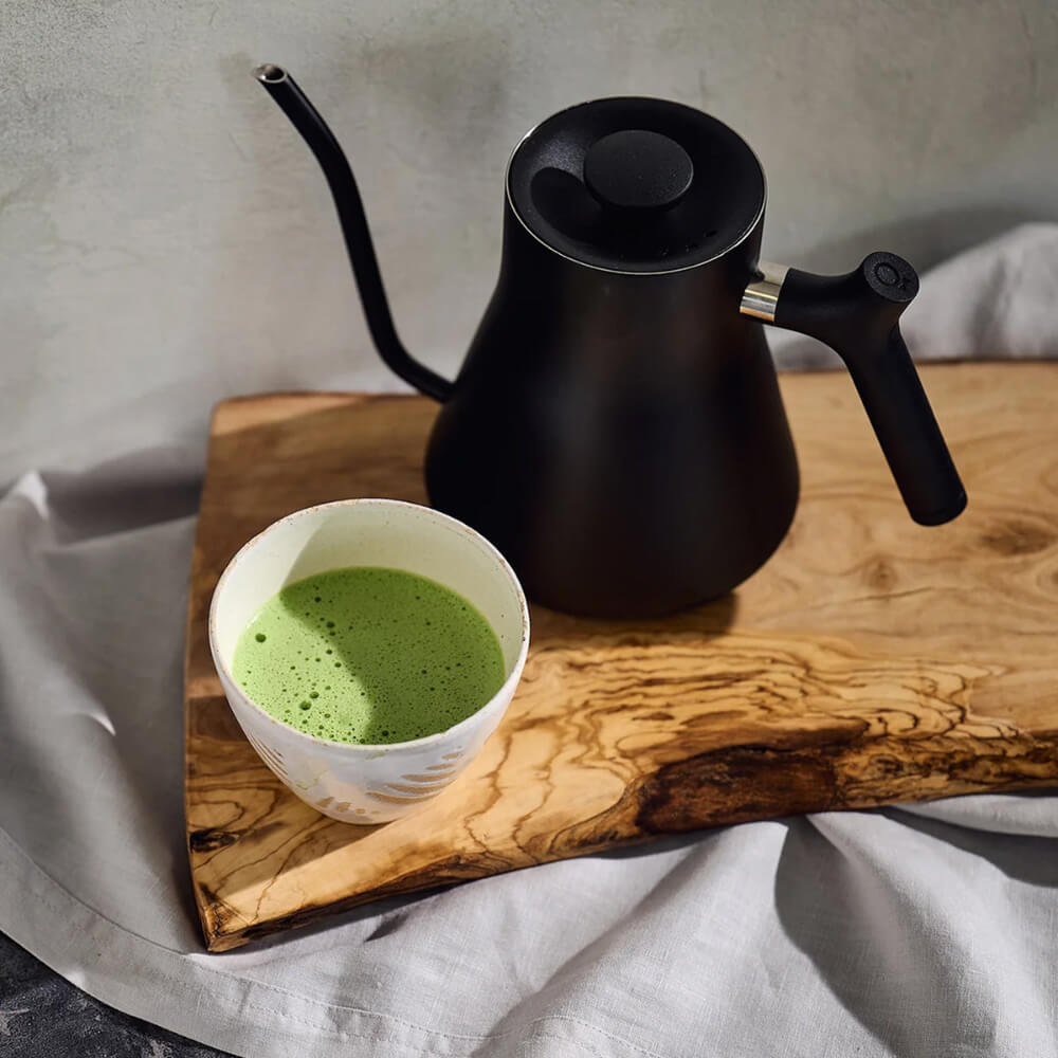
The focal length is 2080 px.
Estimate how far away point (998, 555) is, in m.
0.852
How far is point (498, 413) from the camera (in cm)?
76.4
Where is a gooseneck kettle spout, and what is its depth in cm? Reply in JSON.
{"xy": [352, 229], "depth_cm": 76.9}
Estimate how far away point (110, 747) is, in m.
0.798
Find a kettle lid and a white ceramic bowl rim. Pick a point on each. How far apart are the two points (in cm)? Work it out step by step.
Kettle lid: at (636, 185), depth ≈ 70.4 cm
White ceramic bowl rim: at (381, 745), depth ≈ 70.1 cm
Offset in the image plane ≈ 20.8 cm
Depth offset = 70.4 - 70.1 = 0.3 cm
Distance = sqrt(offset in the image plane^2 + depth offset^2) = sqrt(20.8^2 + 0.3^2) = 20.8 cm
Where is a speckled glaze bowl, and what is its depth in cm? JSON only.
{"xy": [390, 547], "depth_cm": 76.5}
